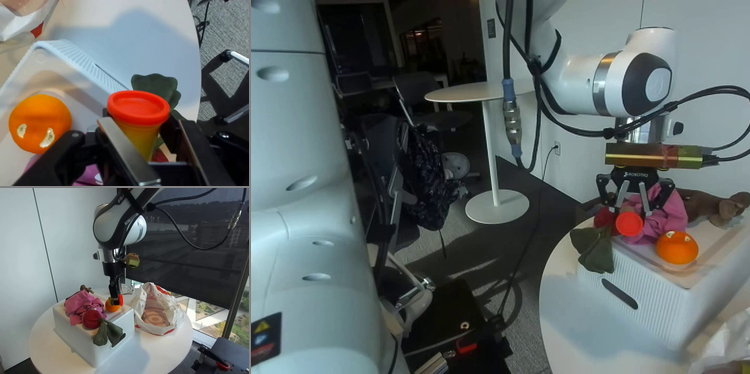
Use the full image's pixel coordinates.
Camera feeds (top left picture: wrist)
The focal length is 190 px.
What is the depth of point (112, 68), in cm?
41.3
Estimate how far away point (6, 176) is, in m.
0.299
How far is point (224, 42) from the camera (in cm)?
113.8
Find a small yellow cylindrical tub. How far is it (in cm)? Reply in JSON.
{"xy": [140, 131], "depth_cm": 13.5}
